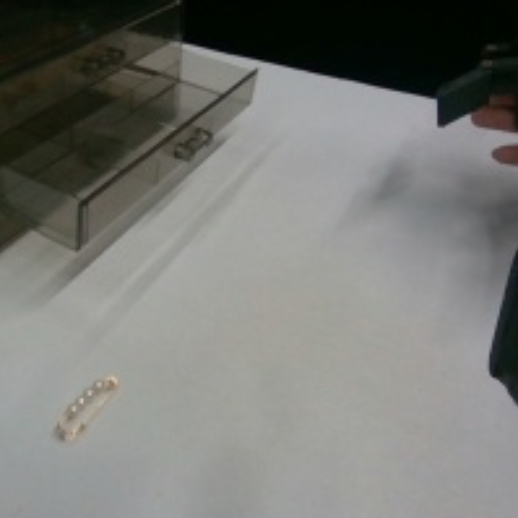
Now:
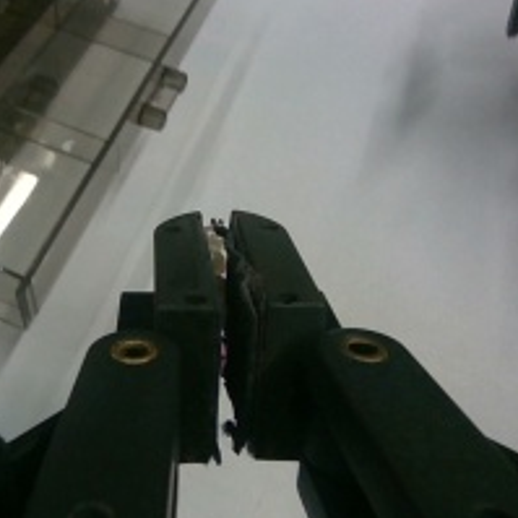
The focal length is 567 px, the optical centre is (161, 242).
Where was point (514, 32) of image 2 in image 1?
[442, 124]
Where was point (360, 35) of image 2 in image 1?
[352, 149]
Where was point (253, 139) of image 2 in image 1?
[260, 197]
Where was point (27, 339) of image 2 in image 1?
[74, 284]
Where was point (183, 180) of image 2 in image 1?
[204, 215]
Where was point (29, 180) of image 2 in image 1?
hidden
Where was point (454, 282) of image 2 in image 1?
[403, 292]
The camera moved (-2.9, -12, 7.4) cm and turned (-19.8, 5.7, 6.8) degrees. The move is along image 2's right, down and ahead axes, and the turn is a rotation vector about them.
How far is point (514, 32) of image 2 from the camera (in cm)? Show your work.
Same point in image 1: (442, 124)
Lens distortion: small
With the camera's turn undone = (442, 124) rotated by (19.8, -5.7, -6.8) degrees = (382, -130)
Parallax in y = -130 − 32 = -162 px
Pixels from centre = -130 − 242 = -372 px
Depth = (focal length × move down − pixels from centre × move ahead) ÷ parallax = (567 × (-12) − (-372) × 7.4) ÷ (-162) = (-6804 − (-2752.8)) ÷ (-162) = -4051.2 ÷ (-162) = 25.0 cm
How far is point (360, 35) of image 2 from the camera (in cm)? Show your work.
Same point in image 1: (352, 149)
Lens distortion: small
With the camera's turn undone = (352, 149) rotated by (19.8, -5.7, -6.8) degrees = (286, -89)
Parallax in y = -89 − 35 = -124 px
Pixels from centre = -89 − 242 = -331 px
Depth = (focal length × move down − pixels from centre × move ahead) ÷ parallax = (567 × (-12) − (-331) × 7.4) ÷ (-124) = (-6804 − (-2449.4)) ÷ (-124) = -4354.6 ÷ (-124) = 35.1 cm
